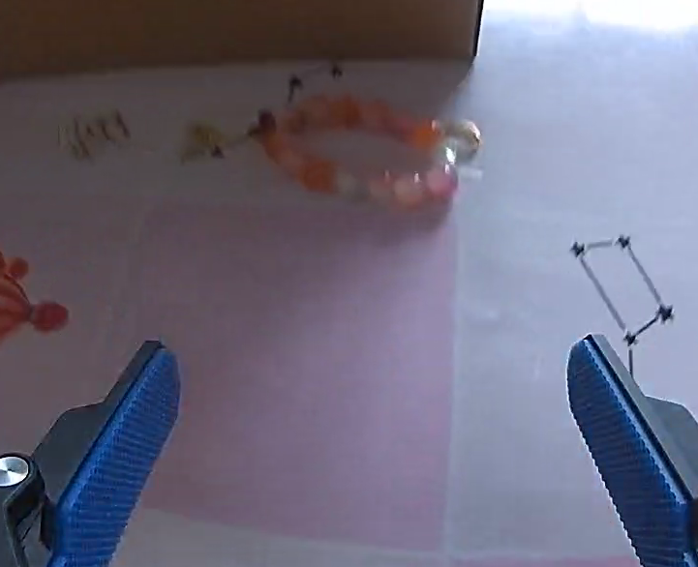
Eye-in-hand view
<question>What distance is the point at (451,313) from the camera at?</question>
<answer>around 19.9cm</answer>
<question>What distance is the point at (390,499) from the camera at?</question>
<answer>around 17.5cm</answer>
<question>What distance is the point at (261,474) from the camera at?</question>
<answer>around 18.1cm</answer>
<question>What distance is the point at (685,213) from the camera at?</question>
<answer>around 20.7cm</answer>
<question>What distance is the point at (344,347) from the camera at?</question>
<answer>around 19.7cm</answer>
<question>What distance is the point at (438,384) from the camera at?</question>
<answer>around 18.9cm</answer>
